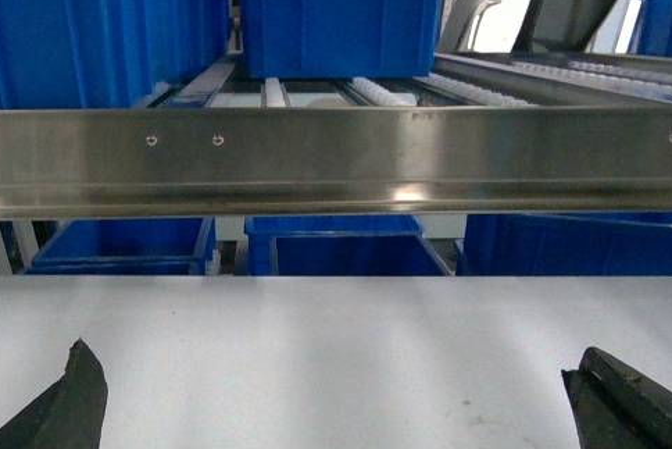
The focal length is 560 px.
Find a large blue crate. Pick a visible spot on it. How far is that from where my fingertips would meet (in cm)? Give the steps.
Where the fingertips would meet: at (339, 378), depth ≈ 10.0 cm
Large blue crate: at (314, 22), depth ≈ 93.0 cm
Forward = object depth − fingertip depth = 93.0 − 10.0 = 83.0 cm
Right of the fingertips ≈ 3.1 cm
Down from the fingertips ≈ -40.1 cm
Total distance = √(forward² + right² + down²) = √(83.0² + 3.1² + (-40.1)²) = 92.2 cm
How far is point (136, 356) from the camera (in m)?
0.48
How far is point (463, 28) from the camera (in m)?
1.61
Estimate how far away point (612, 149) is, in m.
0.52
